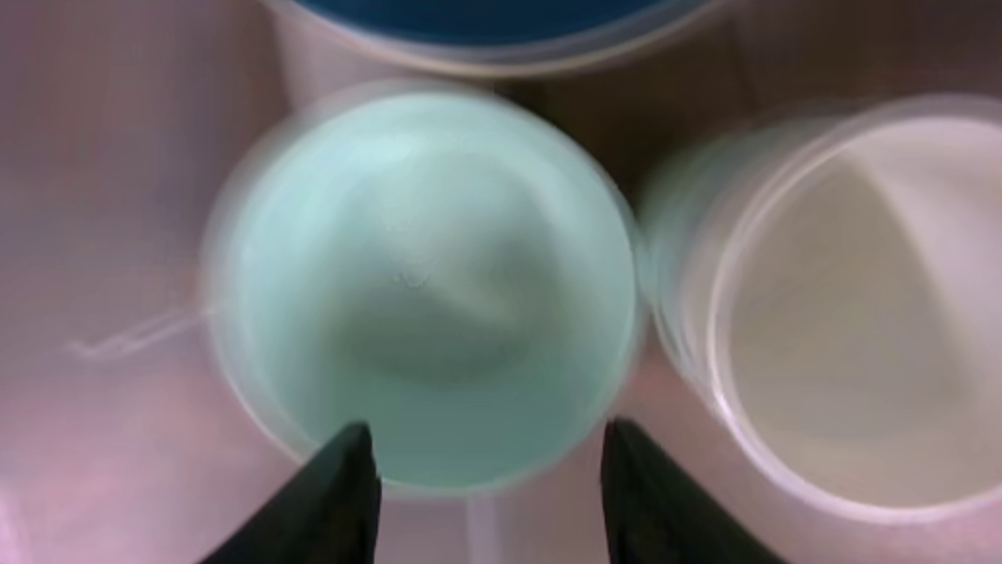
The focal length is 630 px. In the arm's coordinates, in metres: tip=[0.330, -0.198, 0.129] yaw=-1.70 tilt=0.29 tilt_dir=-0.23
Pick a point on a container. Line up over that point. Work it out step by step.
Container: pixel (423, 278)
Where the gripper would land: (482, 257)
Offset right in the picture: about -0.021 m
Offset up in the picture: about -0.008 m
Picture right, in the arm's axes = (cos(yaw), sin(yaw)) = (cos(-1.70), sin(-1.70)) = (-0.129, -0.992)
Picture up, in the arm's axes = (-sin(yaw), cos(yaw)) = (0.992, -0.129)
Move = offset right * picture right + offset up * picture up = -0.021 * (-0.129, -0.992) + (-0.008) * (0.992, -0.129) = (-0.005, 0.022) m
New position = tip + move = (0.330, -0.198) + (-0.005, 0.022) = (0.325, -0.176) m
Length of the move = sqrt((-0.005)^2 + 0.022^2) = 0.023 m
Lined up before the move (within 0.02 m)? 0.023 >= 0.02, so no
